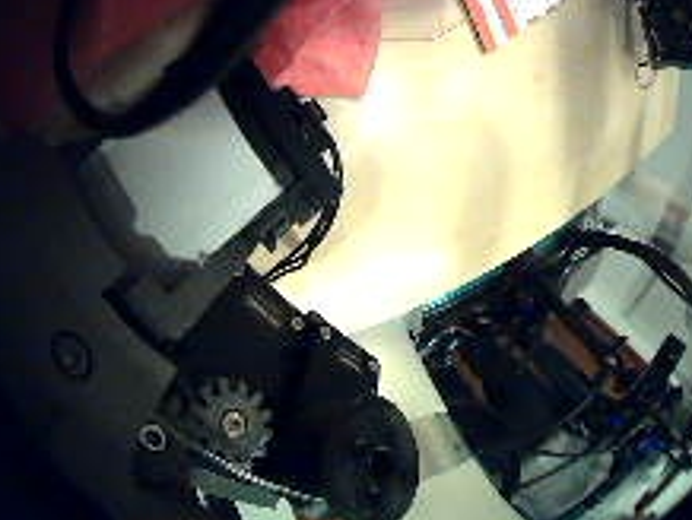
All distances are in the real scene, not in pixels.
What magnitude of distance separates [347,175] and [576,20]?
190mm

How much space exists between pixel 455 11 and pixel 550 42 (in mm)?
77

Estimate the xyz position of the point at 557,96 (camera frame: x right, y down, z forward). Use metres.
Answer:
(0.138, -0.095, 0.092)

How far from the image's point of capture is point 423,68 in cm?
7.6

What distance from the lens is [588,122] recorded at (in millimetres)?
111

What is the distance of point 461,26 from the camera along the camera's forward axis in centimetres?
6.3

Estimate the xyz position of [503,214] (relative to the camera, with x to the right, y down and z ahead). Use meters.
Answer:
(0.112, -0.026, 0.148)

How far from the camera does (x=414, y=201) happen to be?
0.123 metres

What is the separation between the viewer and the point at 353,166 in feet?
0.336

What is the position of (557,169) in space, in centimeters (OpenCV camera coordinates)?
(16.5, -5.8, 13.5)

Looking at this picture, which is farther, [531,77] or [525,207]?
[525,207]

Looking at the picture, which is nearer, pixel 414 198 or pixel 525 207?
pixel 414 198

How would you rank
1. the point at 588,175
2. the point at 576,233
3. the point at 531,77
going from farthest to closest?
the point at 576,233
the point at 588,175
the point at 531,77

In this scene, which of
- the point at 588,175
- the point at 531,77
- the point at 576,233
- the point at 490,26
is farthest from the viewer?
the point at 576,233

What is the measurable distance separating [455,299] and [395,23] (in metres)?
0.309

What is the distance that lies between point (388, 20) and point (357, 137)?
2.05 inches

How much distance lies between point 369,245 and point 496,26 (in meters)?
0.134

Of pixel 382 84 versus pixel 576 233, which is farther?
pixel 576 233

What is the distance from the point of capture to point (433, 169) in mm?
112

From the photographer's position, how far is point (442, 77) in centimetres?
8.0

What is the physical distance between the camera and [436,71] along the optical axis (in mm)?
77

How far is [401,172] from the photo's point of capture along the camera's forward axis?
4.31 inches

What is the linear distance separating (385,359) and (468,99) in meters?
0.194
